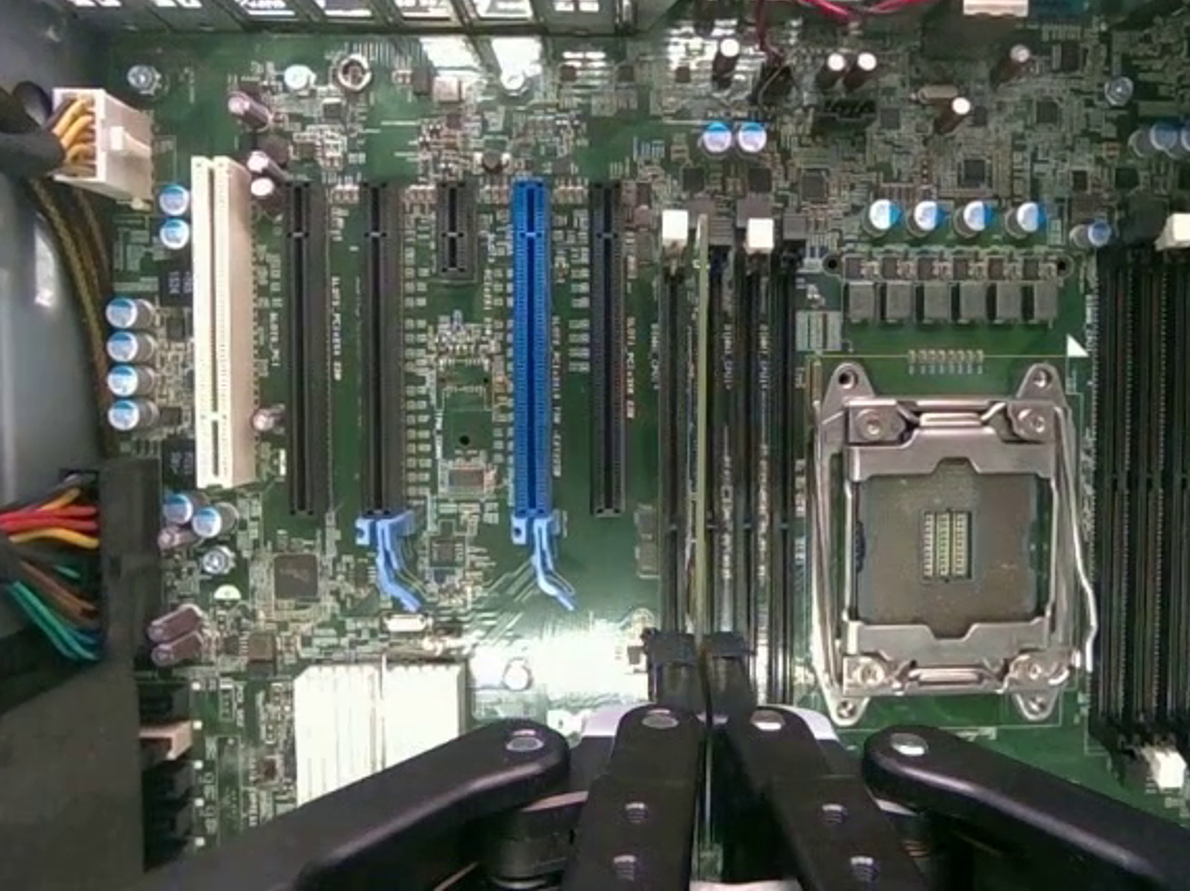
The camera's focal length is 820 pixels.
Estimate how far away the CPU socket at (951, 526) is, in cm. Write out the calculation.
Physical span: about 8.3 cm
Edge pixels: (949, 397), (955, 692)
Span in the image = sqrt((955 - 949)^2 + (692 - 397)^2) = 295 px
Depth = focal length * physical span / span in the image = 820 * 8.3 / 295 = 23.1 cm
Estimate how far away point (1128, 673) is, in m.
0.233
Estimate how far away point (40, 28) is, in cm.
20.6
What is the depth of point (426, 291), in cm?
22.6
